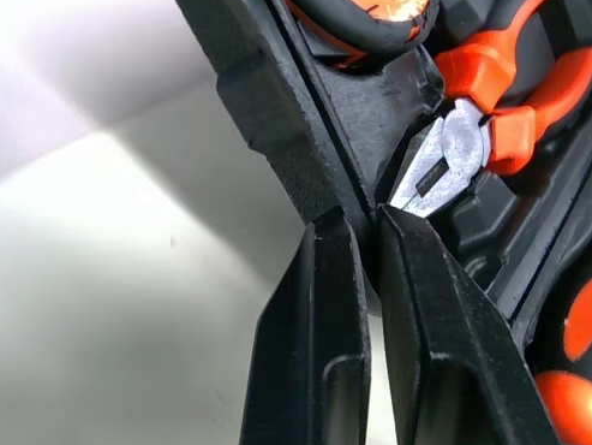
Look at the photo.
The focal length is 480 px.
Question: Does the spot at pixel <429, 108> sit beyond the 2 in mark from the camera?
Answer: yep

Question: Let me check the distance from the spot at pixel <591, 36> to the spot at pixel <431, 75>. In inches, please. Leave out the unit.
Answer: 3.3

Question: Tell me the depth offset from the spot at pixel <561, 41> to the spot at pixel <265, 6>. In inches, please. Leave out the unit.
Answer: -2.9

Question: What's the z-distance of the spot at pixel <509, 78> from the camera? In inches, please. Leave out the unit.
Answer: 4.9

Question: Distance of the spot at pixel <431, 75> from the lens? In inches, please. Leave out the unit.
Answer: 4.5

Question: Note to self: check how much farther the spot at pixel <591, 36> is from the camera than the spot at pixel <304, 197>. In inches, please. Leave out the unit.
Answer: 2.3

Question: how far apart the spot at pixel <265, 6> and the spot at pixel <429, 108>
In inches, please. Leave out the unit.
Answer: 2.0

